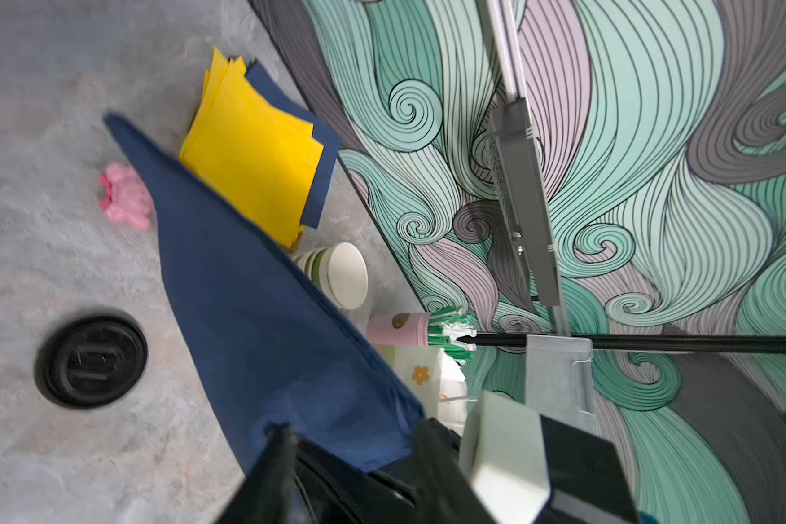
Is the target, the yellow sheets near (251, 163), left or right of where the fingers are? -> Hmm, left.
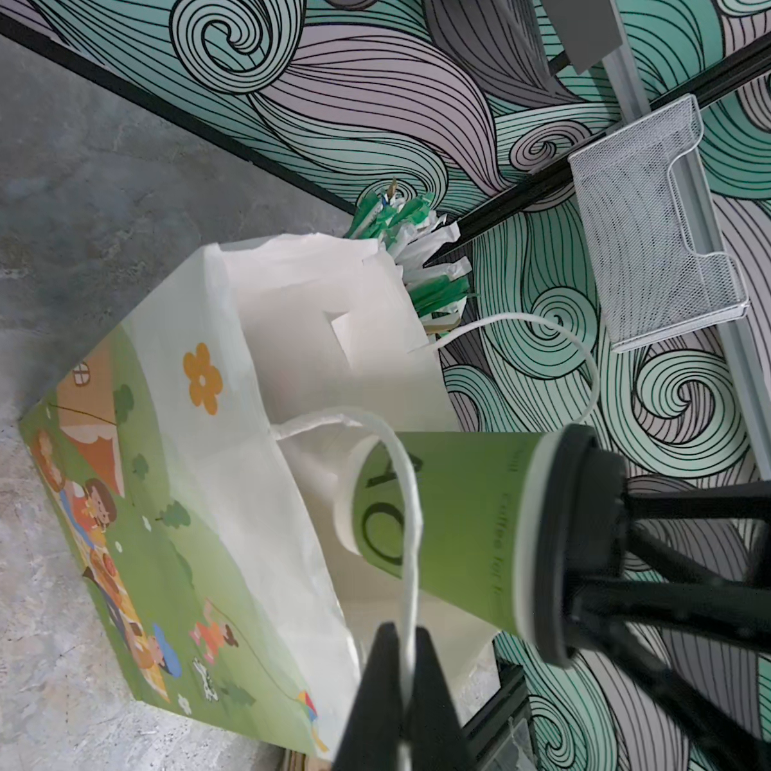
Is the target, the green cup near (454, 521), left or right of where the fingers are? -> Hmm, right.
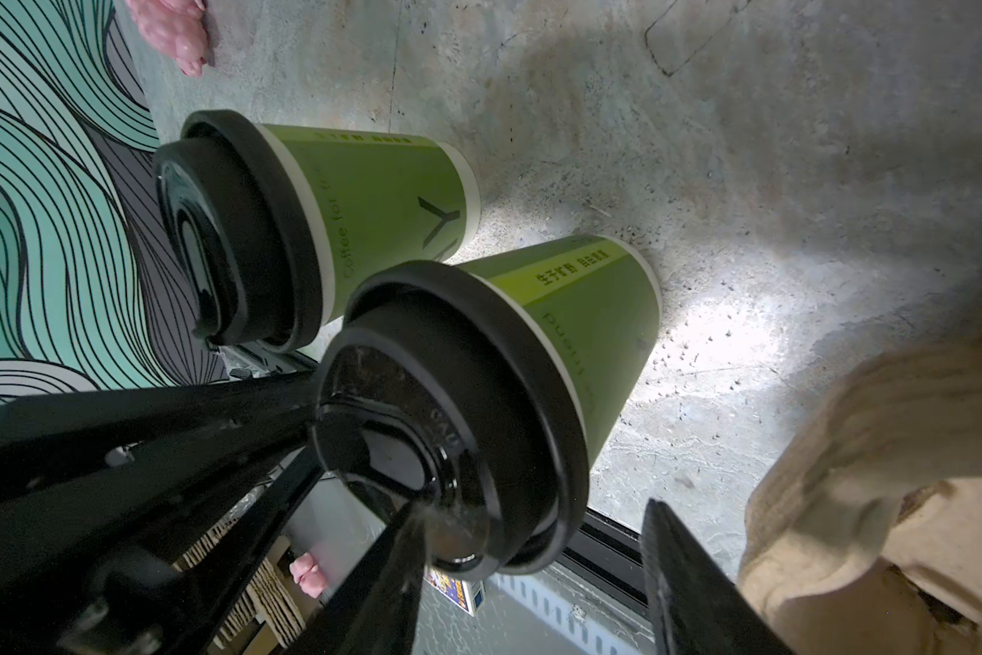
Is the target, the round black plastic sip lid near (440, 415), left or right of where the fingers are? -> Hmm, left.
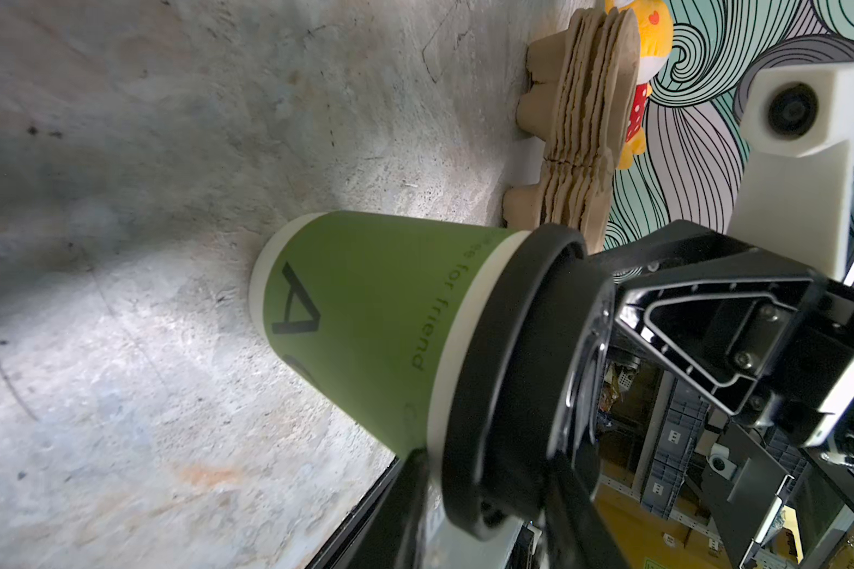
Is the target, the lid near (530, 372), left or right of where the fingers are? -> Hmm, right.
